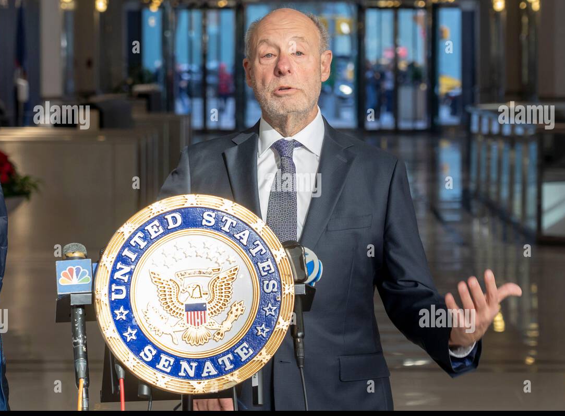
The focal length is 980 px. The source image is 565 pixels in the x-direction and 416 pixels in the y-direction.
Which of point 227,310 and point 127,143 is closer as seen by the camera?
point 227,310

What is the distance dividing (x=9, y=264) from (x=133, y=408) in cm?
365

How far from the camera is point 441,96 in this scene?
23.9 m

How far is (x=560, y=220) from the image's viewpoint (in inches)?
336

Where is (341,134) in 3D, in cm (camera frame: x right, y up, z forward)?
(11, 13, 179)

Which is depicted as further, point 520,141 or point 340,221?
point 520,141

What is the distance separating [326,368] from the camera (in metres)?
1.65

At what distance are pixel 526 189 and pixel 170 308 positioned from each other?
8.11 meters

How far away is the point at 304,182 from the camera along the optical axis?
1.69 metres

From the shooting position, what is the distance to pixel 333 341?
1.66 metres

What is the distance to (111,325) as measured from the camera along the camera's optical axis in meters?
1.40

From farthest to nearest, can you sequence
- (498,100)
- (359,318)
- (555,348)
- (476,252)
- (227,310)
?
(498,100) > (476,252) > (555,348) > (359,318) > (227,310)

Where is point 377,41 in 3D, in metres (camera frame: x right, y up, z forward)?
(2.29, 4.01, 23.62)

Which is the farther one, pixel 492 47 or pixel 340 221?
pixel 492 47

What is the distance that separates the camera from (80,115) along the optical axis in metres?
10.4

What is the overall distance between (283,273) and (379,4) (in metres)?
22.7

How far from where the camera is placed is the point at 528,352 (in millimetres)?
5123

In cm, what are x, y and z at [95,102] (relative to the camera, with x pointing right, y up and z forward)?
(-213, 121, 1120)

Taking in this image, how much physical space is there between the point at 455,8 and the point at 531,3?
607 centimetres

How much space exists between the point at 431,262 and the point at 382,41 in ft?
53.9

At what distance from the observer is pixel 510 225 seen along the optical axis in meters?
9.79

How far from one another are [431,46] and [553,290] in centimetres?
1752

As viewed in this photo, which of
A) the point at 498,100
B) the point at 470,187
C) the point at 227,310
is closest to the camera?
the point at 227,310
